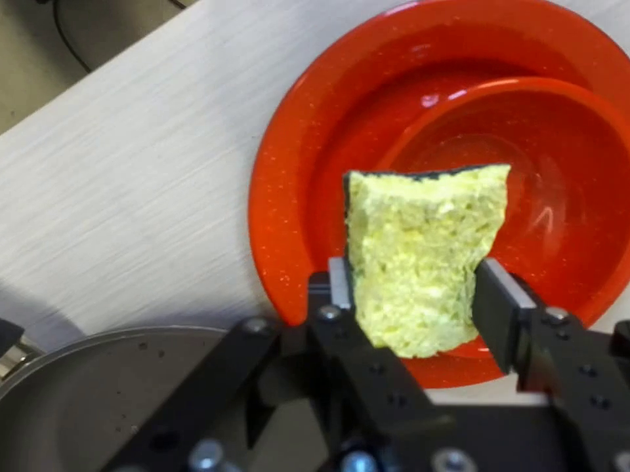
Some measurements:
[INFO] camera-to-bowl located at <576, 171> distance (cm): 28.3
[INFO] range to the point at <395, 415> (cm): 8.6
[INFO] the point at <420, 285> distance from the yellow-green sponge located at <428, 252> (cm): 1.2
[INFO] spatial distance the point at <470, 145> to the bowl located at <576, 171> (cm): 6.3
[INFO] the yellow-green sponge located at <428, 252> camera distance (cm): 15.7
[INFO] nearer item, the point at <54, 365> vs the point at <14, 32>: point at <54, 365>
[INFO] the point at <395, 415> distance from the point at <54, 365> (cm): 30.1
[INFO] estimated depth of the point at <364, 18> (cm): 27.3
